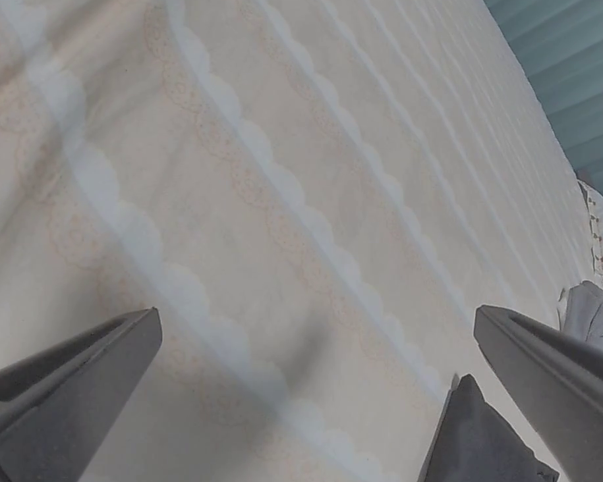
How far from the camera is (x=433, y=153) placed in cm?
29.6

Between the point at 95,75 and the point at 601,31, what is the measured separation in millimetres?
1726

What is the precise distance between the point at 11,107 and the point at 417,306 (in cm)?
24.9

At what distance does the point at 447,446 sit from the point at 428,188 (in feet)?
0.640

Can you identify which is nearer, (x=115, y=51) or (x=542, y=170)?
(x=115, y=51)

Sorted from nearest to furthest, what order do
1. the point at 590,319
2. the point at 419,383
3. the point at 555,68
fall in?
the point at 419,383 → the point at 590,319 → the point at 555,68

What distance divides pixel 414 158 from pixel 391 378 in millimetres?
170

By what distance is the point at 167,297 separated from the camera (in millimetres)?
132

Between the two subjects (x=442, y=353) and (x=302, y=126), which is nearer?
(x=302, y=126)

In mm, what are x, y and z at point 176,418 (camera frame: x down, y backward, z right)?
(69, -125, -46)

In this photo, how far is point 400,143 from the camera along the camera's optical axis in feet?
0.858

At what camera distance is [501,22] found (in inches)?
44.47

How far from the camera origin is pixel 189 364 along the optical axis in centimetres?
13.3

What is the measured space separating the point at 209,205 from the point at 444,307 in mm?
198

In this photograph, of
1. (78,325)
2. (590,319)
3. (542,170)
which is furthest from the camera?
(542,170)

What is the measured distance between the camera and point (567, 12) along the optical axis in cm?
95.9

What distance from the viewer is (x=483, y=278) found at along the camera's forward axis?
1.030 feet

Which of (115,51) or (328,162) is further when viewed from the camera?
(328,162)

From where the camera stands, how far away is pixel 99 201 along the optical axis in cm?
11.8

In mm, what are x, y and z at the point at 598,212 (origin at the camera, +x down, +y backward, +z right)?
(-40, -1045, 1114)

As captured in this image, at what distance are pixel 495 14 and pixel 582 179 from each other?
0.919m

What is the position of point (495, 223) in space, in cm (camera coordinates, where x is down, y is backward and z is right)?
(-1.1, -36.9, 22.5)

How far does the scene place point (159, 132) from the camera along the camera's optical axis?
137 mm
